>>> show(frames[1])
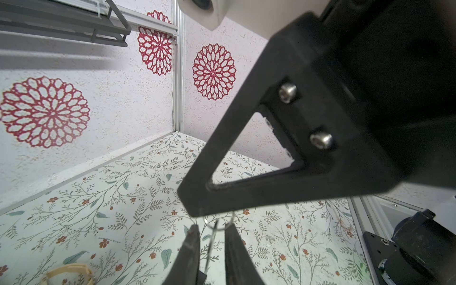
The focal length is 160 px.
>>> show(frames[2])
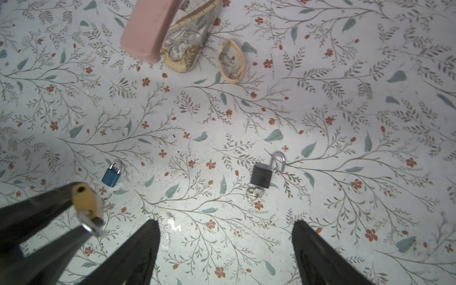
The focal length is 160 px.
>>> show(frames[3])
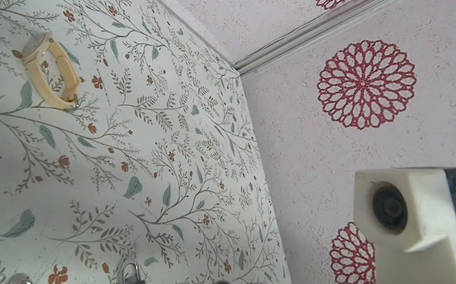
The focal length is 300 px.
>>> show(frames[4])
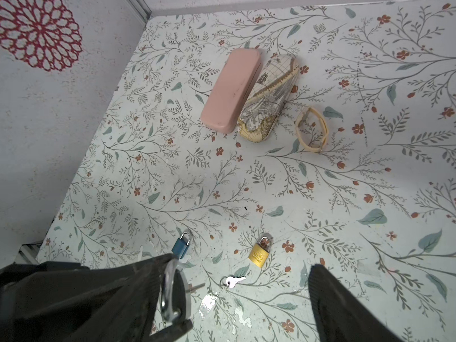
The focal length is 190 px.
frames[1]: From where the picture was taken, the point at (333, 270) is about 31 centimetres away.
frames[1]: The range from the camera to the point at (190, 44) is 68 centimetres.
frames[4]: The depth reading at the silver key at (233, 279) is 31 centimetres.
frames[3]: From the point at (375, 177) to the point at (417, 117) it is 63 centimetres.
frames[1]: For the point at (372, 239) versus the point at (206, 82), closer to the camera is the point at (372, 239).
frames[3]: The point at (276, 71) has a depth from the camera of 86 centimetres.
